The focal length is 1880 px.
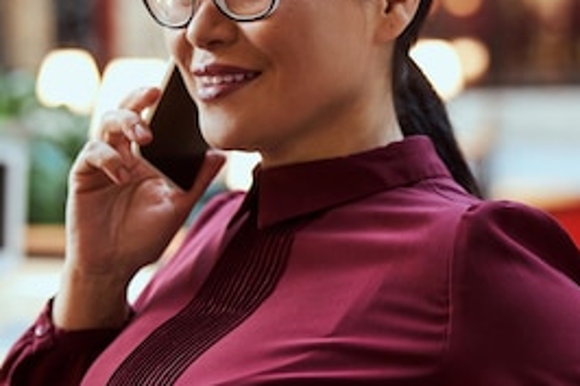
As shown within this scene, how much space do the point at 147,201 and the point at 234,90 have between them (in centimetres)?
33

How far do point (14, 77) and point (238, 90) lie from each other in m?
9.16

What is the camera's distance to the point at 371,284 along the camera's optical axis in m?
1.46

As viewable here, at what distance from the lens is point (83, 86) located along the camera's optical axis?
8246 millimetres

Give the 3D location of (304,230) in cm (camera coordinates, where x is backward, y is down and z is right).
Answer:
(-159, 3, 1)

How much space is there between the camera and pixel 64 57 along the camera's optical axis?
8268 mm

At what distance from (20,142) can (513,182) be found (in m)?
4.36

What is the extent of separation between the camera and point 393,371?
1408 millimetres

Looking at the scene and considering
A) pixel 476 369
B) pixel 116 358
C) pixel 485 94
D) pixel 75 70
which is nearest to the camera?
pixel 476 369

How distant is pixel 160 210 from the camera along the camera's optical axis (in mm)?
1831

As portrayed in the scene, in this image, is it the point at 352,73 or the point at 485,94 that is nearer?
the point at 352,73

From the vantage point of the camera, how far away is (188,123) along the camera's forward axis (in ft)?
6.20

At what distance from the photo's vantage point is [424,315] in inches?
55.9

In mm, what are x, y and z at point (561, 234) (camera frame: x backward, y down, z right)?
(-1476, 33, 215)

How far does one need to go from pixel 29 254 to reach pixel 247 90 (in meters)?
3.62

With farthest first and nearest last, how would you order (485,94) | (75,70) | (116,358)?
(485,94) > (75,70) > (116,358)

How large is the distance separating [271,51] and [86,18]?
10.6 metres

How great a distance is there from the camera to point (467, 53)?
11.5m

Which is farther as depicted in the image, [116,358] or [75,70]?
[75,70]

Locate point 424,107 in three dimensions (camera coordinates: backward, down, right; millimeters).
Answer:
(-1716, -78, 123)

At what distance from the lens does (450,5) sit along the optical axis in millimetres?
11926

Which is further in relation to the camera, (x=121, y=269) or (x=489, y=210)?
(x=121, y=269)

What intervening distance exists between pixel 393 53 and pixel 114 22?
10288mm
